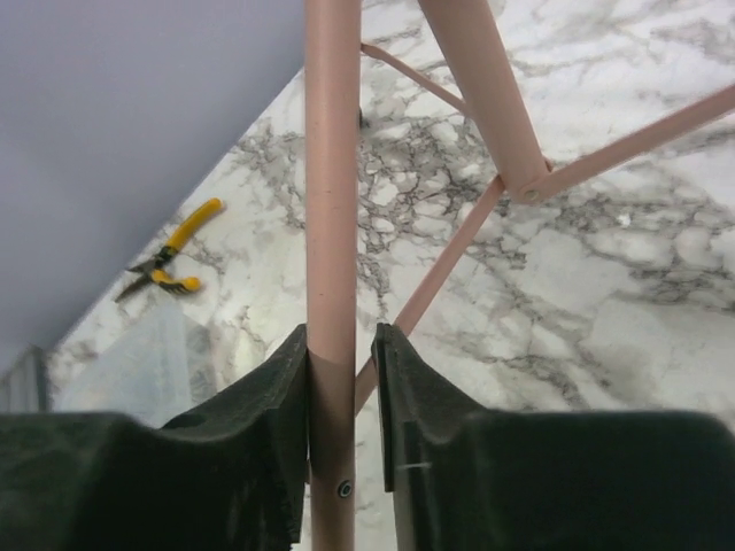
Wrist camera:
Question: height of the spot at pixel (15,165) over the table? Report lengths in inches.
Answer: 5.6 in.

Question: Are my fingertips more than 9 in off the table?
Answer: No.

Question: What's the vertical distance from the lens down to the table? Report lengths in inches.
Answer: 8.6 in.

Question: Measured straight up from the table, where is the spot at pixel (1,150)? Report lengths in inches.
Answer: 6.3 in.

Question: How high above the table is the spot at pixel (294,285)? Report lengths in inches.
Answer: 0.0 in.

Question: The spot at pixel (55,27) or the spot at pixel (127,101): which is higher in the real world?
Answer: The spot at pixel (55,27).

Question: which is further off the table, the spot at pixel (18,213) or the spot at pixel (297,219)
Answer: The spot at pixel (18,213).

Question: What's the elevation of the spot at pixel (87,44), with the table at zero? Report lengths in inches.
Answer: 6.6 in.

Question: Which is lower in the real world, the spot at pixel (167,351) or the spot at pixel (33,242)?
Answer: The spot at pixel (167,351).

